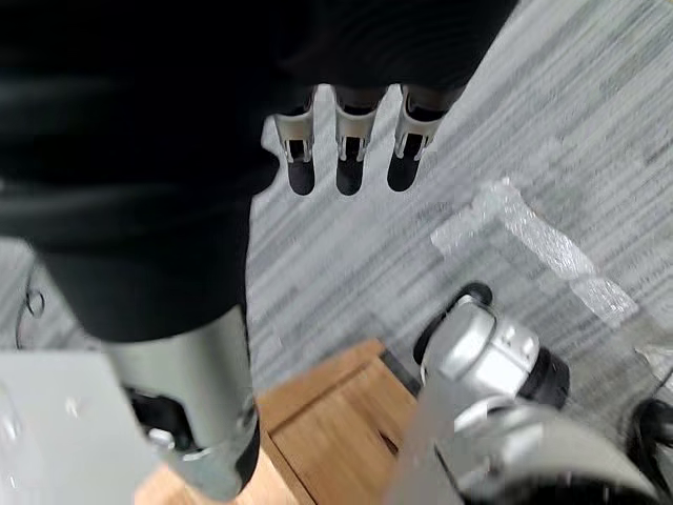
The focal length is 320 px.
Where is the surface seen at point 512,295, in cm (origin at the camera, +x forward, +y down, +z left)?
(61.1, 5.8, -35.5)

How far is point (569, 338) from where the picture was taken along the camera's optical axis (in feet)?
1.908

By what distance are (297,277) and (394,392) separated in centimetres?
35.0

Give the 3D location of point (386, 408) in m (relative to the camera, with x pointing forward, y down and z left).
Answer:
(0.469, 0.212, -0.086)

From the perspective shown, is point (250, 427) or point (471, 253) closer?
point (250, 427)

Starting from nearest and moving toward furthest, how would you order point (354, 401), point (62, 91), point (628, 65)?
point (62, 91)
point (354, 401)
point (628, 65)

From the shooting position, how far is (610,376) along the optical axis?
561 mm

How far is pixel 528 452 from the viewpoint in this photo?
159 mm

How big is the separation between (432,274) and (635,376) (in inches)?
15.10

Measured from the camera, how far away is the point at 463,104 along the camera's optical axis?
636 millimetres

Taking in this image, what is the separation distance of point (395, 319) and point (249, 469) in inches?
24.68

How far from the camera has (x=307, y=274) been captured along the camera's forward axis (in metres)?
0.760

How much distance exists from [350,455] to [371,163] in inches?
22.24

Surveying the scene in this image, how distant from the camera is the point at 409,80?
2.55 inches

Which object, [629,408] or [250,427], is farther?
[629,408]

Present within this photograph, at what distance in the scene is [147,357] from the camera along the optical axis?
0.194 ft

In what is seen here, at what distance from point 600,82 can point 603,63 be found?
34 millimetres

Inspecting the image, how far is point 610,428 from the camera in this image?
562mm

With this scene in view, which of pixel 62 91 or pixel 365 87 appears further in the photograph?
pixel 365 87

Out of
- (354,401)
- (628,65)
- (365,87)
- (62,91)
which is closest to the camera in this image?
(62,91)

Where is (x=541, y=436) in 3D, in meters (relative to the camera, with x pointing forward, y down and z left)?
(0.166, 0.090, -0.112)

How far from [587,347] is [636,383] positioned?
0.096m

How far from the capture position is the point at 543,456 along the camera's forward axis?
0.502 ft
